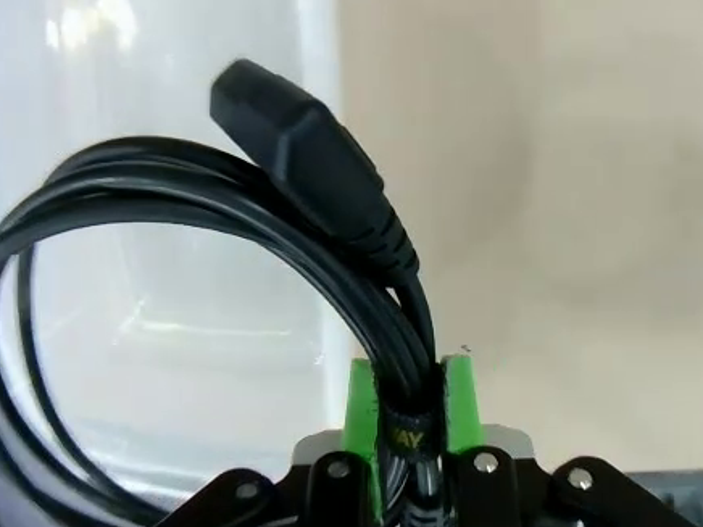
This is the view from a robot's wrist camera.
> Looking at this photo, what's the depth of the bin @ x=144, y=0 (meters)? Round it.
approximately 0.29 meters
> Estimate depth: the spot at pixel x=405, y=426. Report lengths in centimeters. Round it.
approximately 14 centimeters
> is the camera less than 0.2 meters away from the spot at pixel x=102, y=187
yes
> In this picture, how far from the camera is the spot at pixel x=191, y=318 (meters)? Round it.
approximately 0.38 meters
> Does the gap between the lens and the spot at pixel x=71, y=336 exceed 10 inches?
yes
